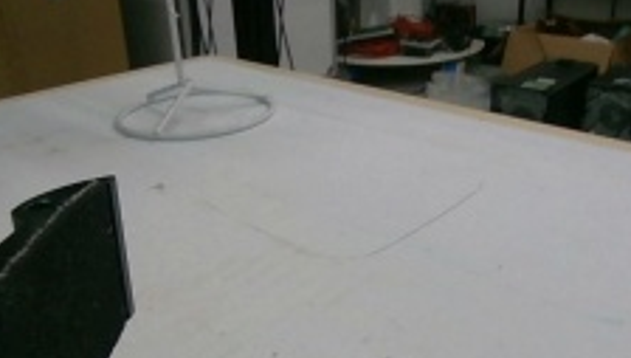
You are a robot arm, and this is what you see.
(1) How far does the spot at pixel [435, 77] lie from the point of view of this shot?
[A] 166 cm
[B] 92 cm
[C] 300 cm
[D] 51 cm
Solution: C
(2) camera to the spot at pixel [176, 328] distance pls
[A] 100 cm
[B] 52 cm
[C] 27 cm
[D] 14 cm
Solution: C
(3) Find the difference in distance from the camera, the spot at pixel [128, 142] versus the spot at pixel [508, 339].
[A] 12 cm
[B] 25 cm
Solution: B
